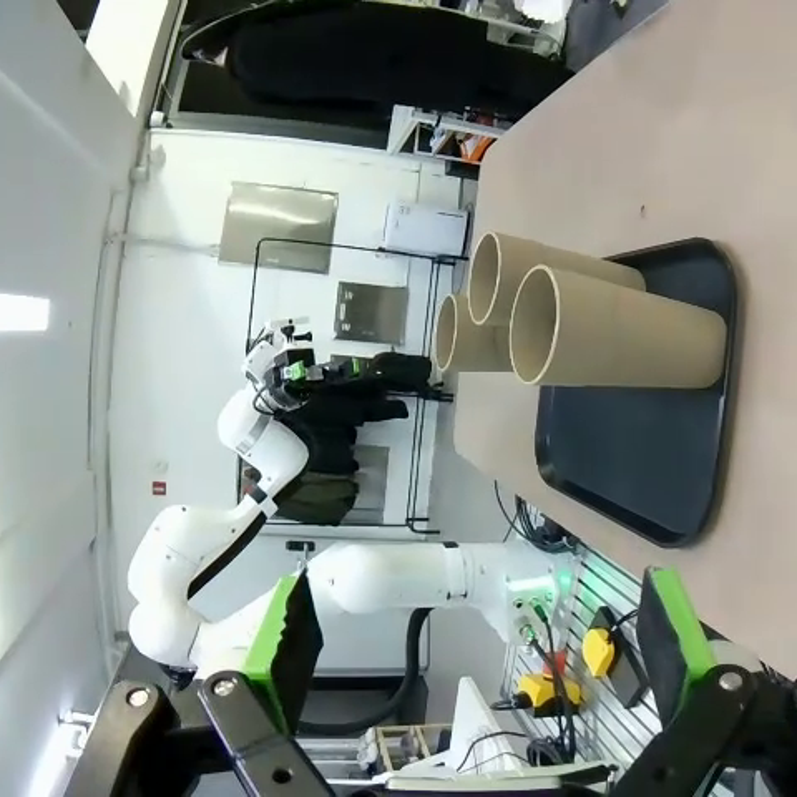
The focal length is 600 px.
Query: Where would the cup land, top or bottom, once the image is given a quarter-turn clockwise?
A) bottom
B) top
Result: A
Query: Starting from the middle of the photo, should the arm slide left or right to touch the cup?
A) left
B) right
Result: B
